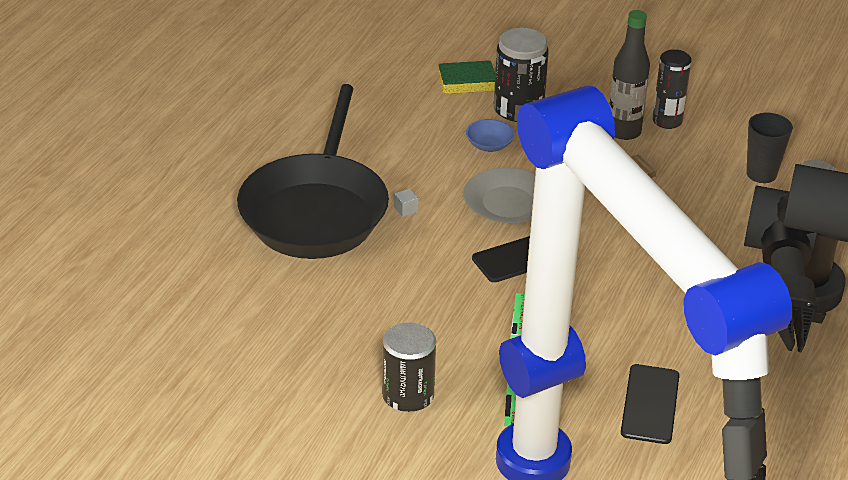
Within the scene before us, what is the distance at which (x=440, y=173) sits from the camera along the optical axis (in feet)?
9.205

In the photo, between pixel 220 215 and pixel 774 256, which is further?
pixel 220 215

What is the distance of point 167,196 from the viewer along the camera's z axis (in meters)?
2.742

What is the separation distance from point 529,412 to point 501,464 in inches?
4.17

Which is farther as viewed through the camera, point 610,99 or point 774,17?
point 774,17

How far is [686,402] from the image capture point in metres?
2.399

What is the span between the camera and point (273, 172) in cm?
274.6

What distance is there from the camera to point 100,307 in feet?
8.295

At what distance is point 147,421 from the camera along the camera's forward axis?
2.346m

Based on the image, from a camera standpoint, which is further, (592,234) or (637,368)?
(592,234)

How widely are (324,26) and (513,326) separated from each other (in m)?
1.077

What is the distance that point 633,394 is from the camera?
2397 millimetres

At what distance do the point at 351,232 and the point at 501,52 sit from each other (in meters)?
0.436

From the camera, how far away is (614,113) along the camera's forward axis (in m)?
2.870

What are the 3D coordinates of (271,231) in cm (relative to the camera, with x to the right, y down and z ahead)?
(-24.1, -1.3, 267.1)

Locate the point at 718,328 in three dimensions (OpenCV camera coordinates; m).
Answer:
(0.307, 0.092, 1.758)

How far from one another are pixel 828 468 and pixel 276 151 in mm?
1070

